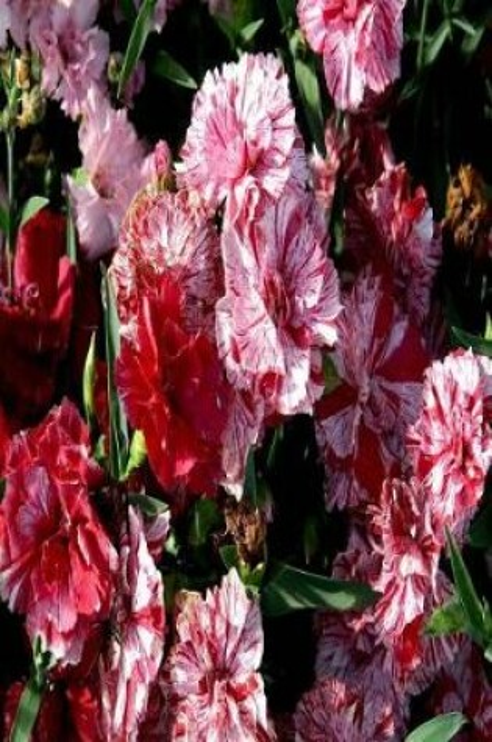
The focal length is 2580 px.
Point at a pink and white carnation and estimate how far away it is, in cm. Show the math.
Position in the image: (369, 395)
Endpoints: (353, 505), (385, 283)
Apparent size = √((385 - 353)² + (505 - 283)²) = 224 px
Actual size ≈ 6.5 cm
Distance = focal length × actual size / apparent size = 2580 × 6.5 / 224 = 74.9 cm
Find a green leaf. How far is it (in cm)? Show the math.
Position in the image: (111, 386)
Endpoints: (105, 269), (119, 478)
Apparent size = √((119 - 105)² + (478 - 269)²) = 209 px
Actual size ≈ 5.9 cm
Distance = focal length × actual size / apparent size = 2580 × 5.9 / 209 = 72.8 cm
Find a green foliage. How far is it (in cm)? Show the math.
Position in the image: (311, 592)
Endpoints: (263, 589), (377, 597)
Apparent size = √((377 - 263)² + (597 - 589)²) = 114 px
Actual size ≈ 3.2 cm
Distance = focal length × actual size / apparent size = 2580 × 3.2 / 114 = 72.4 cm
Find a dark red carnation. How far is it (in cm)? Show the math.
Position in the image: (174, 394)
Endpoints: (163, 278), (196, 492)
Apparent size = √((196 - 163)² + (492 - 278)²) = 217 px
Actual size ≈ 5.9 cm
Distance = focal length × actual size / apparent size = 2580 × 5.9 / 217 = 70.1 cm
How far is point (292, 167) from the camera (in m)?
0.71
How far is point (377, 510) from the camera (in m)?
0.74
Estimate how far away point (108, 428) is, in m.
0.75
